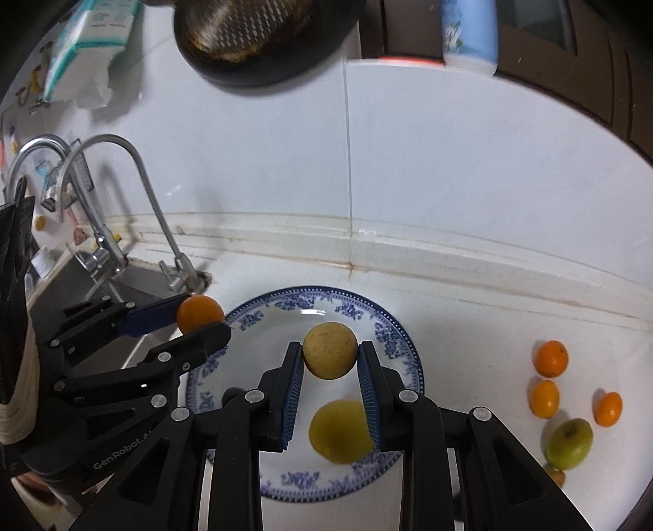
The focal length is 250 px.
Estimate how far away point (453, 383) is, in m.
0.200
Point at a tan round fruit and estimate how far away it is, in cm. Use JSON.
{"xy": [329, 355], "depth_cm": 10.6}
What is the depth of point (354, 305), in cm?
26.4
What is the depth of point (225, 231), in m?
0.357
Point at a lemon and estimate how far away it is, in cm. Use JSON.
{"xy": [341, 431], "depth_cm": 14.4}
